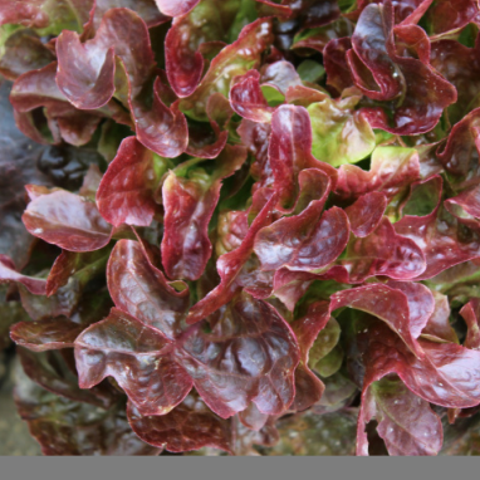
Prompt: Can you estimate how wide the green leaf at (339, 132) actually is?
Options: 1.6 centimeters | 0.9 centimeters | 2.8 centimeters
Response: 2.8 centimeters

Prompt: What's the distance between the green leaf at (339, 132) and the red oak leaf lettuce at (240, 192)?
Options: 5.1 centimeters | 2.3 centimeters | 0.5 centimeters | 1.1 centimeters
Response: 5.1 centimeters

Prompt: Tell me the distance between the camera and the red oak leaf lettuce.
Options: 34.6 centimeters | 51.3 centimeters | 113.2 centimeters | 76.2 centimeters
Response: 34.6 centimeters

